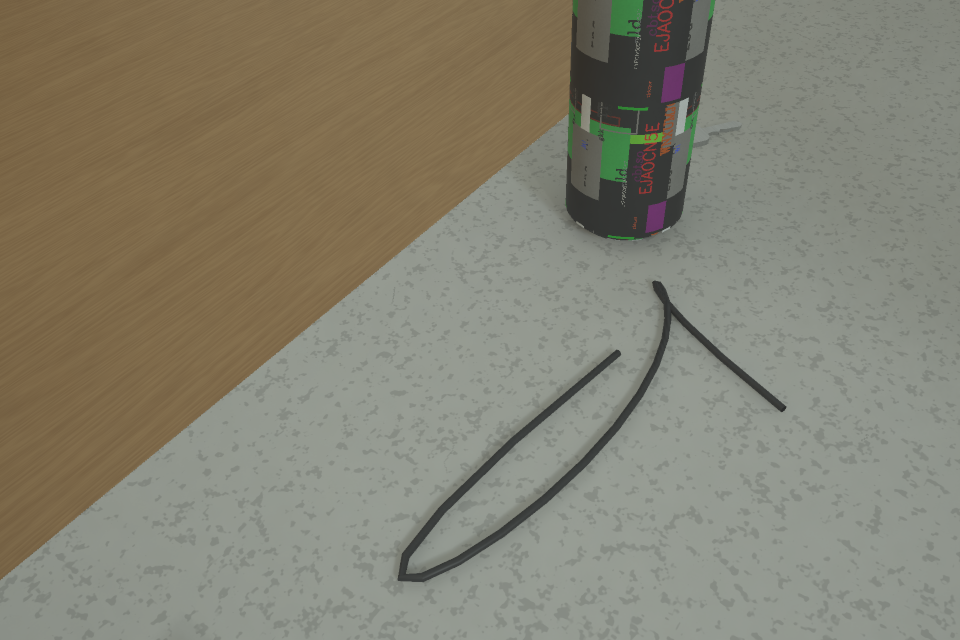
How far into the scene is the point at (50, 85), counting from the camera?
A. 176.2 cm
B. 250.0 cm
B.

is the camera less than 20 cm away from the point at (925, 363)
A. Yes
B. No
B.

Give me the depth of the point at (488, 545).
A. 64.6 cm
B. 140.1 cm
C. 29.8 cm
C.

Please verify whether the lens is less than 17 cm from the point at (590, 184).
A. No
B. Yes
A.

